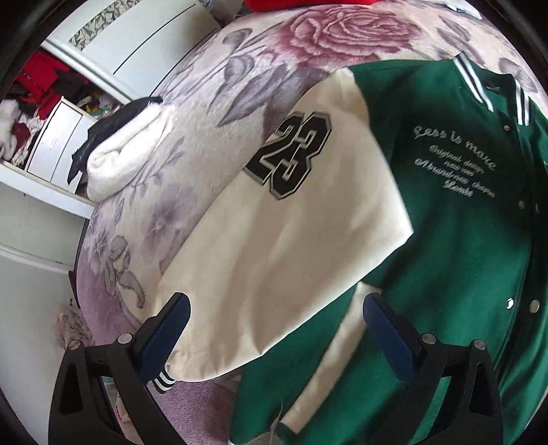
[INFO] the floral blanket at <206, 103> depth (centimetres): 37.0
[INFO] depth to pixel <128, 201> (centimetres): 39.4
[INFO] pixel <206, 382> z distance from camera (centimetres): 22.4
